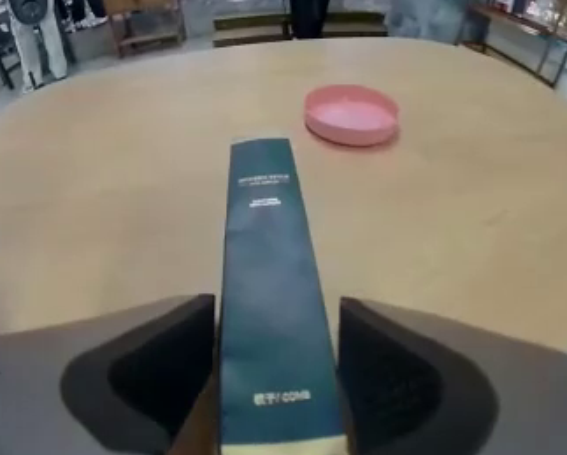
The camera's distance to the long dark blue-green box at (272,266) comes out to 12.2 cm.
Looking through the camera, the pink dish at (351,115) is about 21.2 cm away.
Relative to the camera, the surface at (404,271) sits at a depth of 13.4 cm.
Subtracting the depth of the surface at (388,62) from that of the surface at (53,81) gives 128.1 cm.
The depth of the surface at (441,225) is 15.0 cm.
